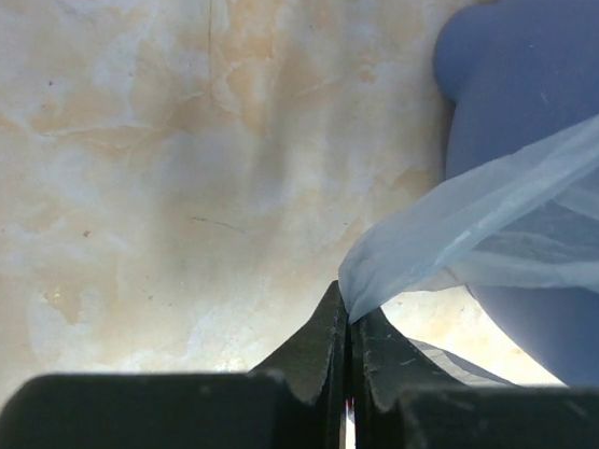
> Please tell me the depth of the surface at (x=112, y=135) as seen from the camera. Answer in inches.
It's roughly 5.1 inches from the lens.
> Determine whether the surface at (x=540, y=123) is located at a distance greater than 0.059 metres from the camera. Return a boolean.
true
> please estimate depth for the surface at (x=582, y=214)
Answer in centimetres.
About 13.9 centimetres from the camera.
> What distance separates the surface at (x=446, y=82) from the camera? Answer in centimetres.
It's 17.1 centimetres away.
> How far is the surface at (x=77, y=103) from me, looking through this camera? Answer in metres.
Depth: 0.124 metres.
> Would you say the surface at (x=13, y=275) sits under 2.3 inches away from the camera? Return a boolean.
false
